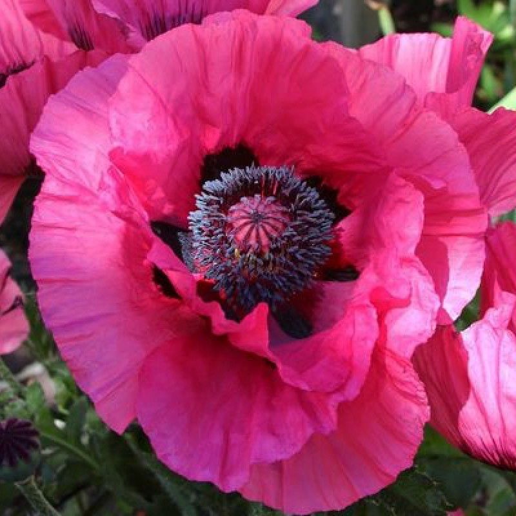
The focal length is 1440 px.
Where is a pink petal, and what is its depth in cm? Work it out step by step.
Location: (94, 250)
Opposite edges: (71, 82), (120, 431)
Apparent size = sqrt((120 - 71)^2 + (431 - 82)^2) = 352 px
Actual size: about 10.0 cm
Depth = focal length * actual size / apparent size = 1440 * 10.0 / 352 = 40.9 cm
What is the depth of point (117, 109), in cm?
41.1
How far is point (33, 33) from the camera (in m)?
0.47
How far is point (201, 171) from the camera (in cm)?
46.3
